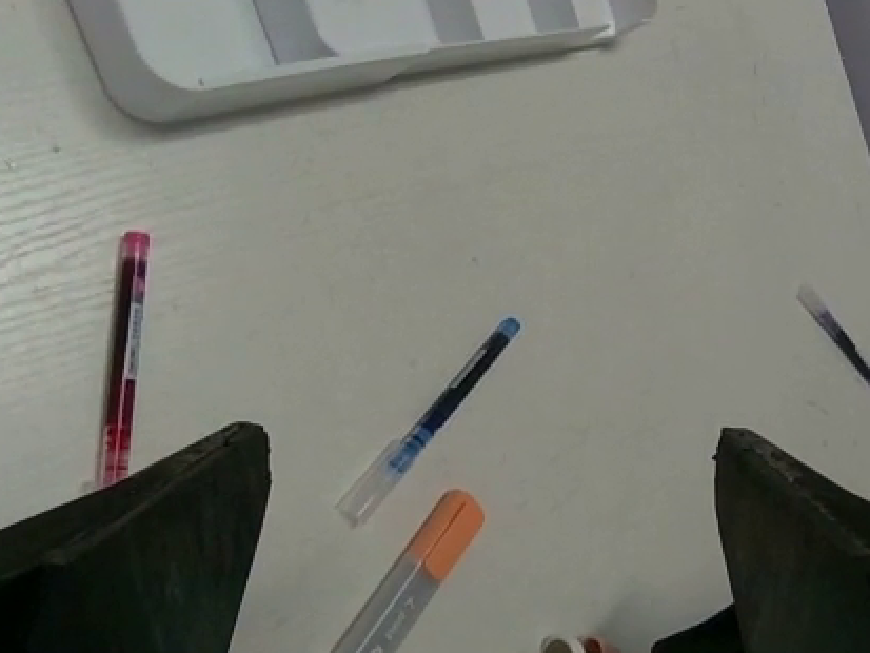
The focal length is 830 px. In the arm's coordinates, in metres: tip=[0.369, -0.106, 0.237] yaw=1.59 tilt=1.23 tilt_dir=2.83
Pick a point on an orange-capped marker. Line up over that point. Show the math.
Orange-capped marker: pixel (380, 626)
Spot straight below the gripper: (113, 490)
Error right in the image ~ 0.122 m
Error up in the image ~ -0.057 m
Image right, in the arm's axes = (cos(yaw), sin(yaw)) = (cos(1.59), sin(1.59)) = (-0.019, 1.000)
Image up, in the arm's axes = (-sin(yaw), cos(yaw)) = (-1.000, -0.019)
Move = error right * image right + error up * image up = 0.122 * (-0.019, 1.000) + (-0.057) * (-1.000, -0.019) = (0.055, 0.123) m
Goal = tip + move = (0.369, -0.106) + (0.055, 0.123) = (0.424, 0.017) m
Length of the move = sqrt(0.055**2 + 0.123**2) = 0.135 m
Lined up before the move (within 0.02 m)? 0.135 >= 0.02, so no
